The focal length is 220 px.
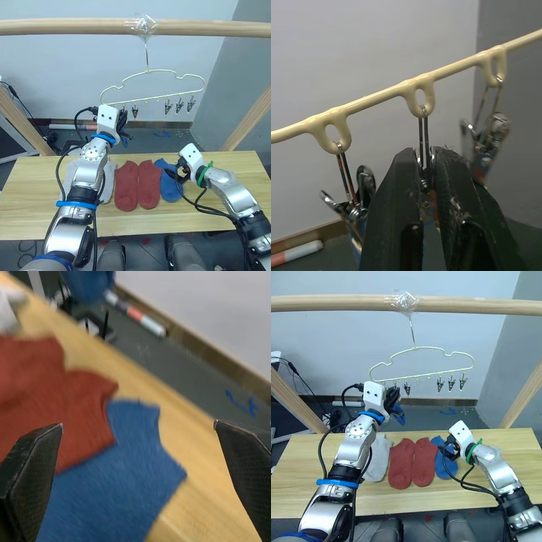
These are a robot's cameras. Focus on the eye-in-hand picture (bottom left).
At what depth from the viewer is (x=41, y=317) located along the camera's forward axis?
263 millimetres

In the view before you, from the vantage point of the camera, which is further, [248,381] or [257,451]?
[248,381]

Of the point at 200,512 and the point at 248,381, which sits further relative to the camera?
the point at 248,381

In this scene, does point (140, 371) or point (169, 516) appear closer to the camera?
point (169, 516)

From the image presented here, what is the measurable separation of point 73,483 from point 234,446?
131 mm

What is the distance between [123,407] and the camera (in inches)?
8.34

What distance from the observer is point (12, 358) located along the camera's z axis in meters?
0.23

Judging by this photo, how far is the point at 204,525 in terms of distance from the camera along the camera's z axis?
0.17 m

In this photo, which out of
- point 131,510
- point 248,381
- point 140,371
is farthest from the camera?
point 248,381

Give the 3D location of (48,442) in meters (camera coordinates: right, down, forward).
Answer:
(-0.034, 0.014, 0.085)

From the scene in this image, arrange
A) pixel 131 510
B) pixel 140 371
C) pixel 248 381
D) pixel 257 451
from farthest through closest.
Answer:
pixel 248 381 → pixel 140 371 → pixel 131 510 → pixel 257 451

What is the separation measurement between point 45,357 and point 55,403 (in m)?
0.06

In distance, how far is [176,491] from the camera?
18.3cm

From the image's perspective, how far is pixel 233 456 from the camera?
9.2 cm

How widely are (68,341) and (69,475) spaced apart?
15.2 cm

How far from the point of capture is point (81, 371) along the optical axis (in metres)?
0.23

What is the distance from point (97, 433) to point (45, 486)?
11.6cm

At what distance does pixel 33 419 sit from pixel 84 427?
0.05 metres

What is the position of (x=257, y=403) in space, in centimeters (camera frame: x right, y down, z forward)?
(56.9, -1.7, 105.8)

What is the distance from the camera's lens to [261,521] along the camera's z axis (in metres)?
0.07

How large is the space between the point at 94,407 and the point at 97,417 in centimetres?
1.2

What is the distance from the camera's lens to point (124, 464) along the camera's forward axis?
186 mm

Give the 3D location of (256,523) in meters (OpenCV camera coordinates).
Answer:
(0.041, 0.040, 0.077)
